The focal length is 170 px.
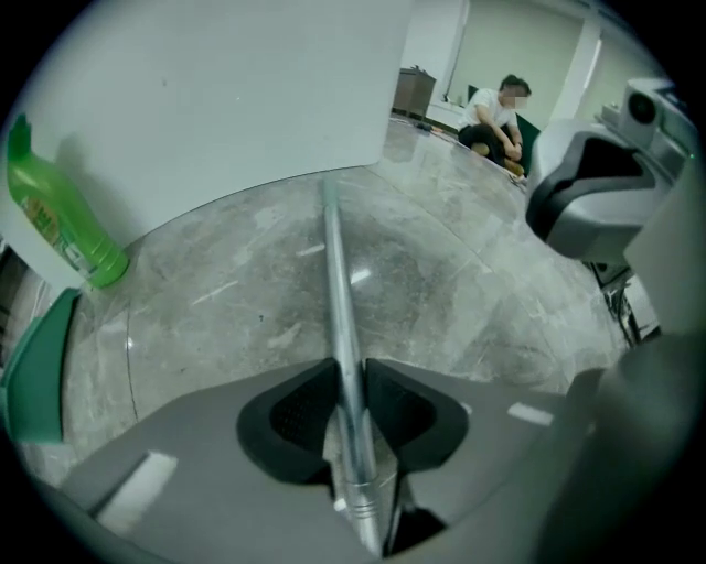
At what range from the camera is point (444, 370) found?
131mm

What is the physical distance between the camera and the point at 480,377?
0.130 m

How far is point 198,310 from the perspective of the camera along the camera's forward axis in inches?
5.09

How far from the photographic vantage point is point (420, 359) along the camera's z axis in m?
0.135

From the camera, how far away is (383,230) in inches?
8.43

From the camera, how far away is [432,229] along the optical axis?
0.233 m

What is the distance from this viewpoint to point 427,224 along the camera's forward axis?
237mm
